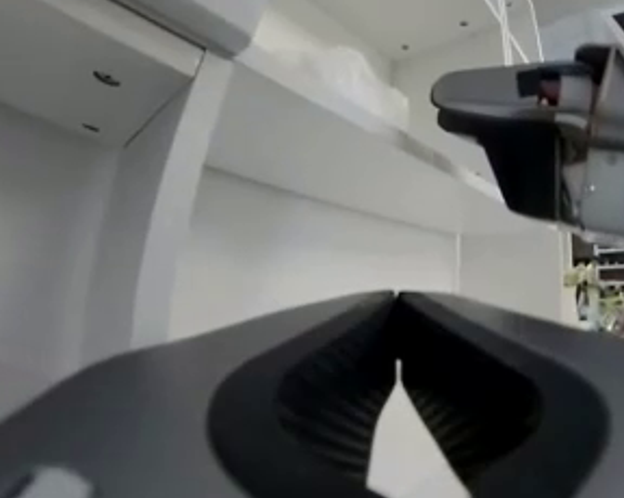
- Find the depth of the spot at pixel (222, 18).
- roughly 116 mm
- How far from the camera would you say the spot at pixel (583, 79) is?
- roughly 135 mm
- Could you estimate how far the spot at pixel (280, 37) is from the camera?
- roughly 409 mm
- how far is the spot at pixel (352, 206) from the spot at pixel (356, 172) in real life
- roughly 201 mm
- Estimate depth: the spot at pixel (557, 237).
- roughly 567 mm
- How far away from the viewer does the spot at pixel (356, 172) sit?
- roughly 305 mm
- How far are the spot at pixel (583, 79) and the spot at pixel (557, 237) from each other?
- roughly 552 mm
